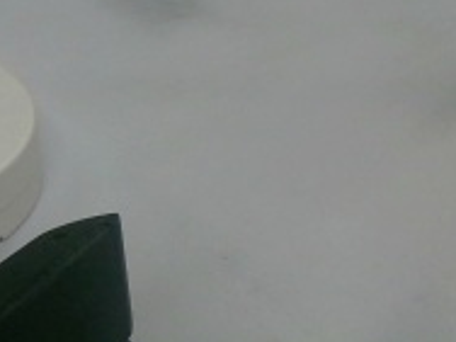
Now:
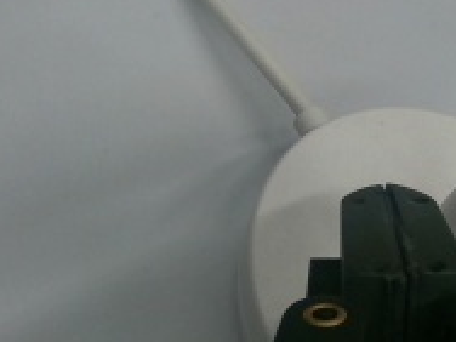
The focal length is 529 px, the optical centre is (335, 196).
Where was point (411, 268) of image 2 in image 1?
out of view
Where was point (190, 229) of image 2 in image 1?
out of view
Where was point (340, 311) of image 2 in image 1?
out of view
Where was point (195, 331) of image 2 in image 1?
out of view
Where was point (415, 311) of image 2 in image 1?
out of view
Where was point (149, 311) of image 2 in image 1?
out of view
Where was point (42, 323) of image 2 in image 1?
out of view
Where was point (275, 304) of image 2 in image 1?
out of view
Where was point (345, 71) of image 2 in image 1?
out of view
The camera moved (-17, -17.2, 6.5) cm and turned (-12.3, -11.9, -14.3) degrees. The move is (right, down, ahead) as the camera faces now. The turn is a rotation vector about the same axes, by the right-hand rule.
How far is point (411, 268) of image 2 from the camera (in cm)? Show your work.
In image 1: out of view, so can't triangulate
Depth ≈ 7.7 cm
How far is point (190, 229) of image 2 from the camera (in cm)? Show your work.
In image 1: out of view, so can't triangulate
Depth ≈ 15.3 cm
